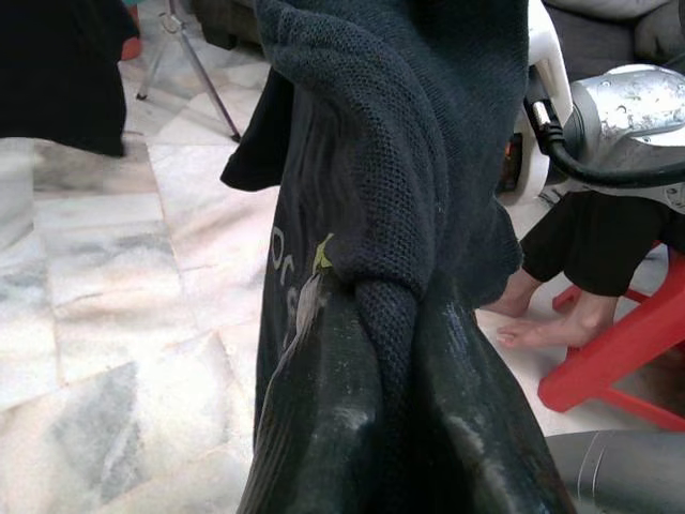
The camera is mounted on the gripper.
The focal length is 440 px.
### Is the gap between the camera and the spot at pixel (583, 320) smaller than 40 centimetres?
no

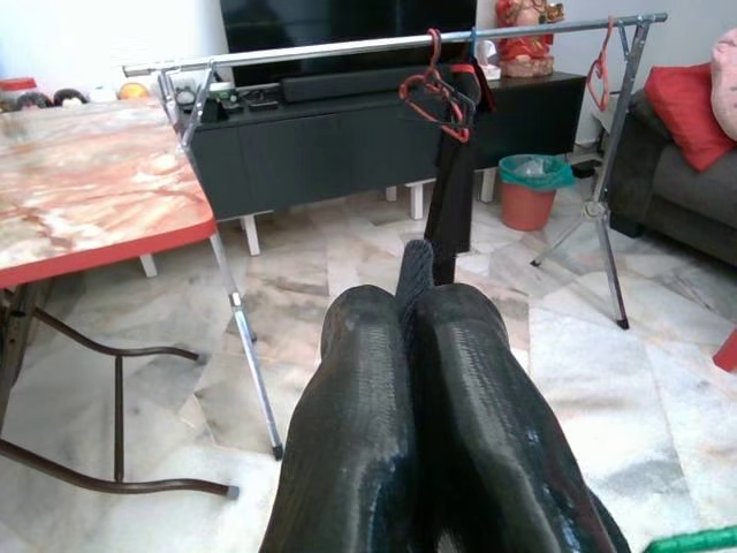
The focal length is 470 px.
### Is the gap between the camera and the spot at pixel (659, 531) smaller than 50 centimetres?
no

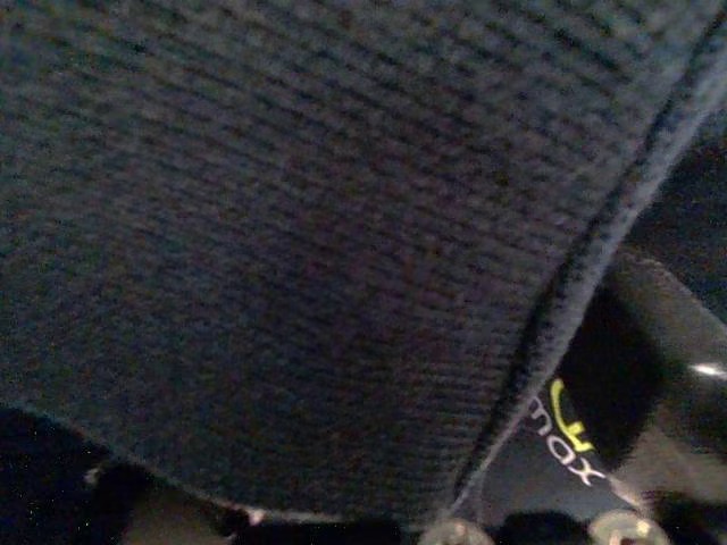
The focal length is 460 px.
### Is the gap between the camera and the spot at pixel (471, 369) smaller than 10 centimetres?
yes

